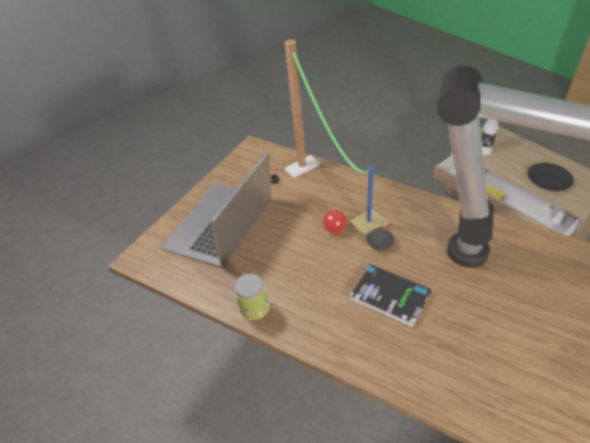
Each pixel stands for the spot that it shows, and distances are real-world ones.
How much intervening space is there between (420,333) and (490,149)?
4.168 feet

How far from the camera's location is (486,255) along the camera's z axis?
4.099 ft

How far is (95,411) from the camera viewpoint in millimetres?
1855

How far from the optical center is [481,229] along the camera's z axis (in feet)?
3.81

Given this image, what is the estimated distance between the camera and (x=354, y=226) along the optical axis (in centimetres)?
140.8

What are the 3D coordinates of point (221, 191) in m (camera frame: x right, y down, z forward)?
(-0.241, -0.099, 1.569)

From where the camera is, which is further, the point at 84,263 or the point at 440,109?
the point at 84,263

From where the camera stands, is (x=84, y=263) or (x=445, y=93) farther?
(x=84, y=263)

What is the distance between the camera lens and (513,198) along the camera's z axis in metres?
2.00

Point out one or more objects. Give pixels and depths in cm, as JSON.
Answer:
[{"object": "laptop", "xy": [226, 222], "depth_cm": 126.9}, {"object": "book", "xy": [391, 295], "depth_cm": 120.6}, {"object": "jar", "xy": [251, 296], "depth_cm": 114.0}, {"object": "bowl", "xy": [380, 239], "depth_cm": 136.7}]

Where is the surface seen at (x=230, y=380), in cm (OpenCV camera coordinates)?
(-26.2, 64.8, 189.0)

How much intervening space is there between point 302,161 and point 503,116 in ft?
2.50

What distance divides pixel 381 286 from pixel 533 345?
0.41m

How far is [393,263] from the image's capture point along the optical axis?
1.30m

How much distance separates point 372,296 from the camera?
1.21 m

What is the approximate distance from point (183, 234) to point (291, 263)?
0.35m

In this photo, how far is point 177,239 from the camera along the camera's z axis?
1.43m
